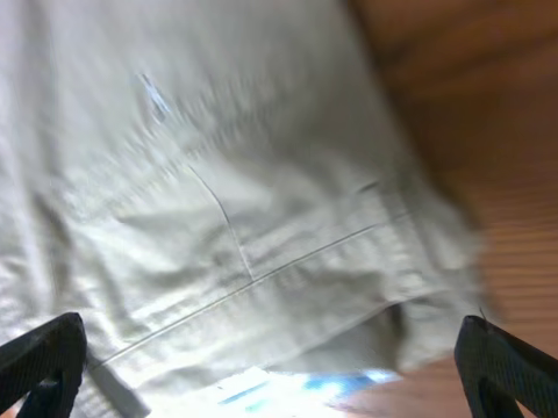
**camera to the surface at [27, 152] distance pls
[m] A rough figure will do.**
Somewhere near 0.23 m.

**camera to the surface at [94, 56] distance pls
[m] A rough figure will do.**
Somewhere near 0.22 m.

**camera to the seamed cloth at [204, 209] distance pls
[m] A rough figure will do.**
Somewhere near 0.20 m.

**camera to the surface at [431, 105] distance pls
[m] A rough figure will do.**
Somewhere near 0.18 m.

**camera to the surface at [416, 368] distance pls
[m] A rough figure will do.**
Somewhere near 0.19 m.

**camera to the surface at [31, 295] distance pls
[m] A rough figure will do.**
Somewhere near 0.23 m.

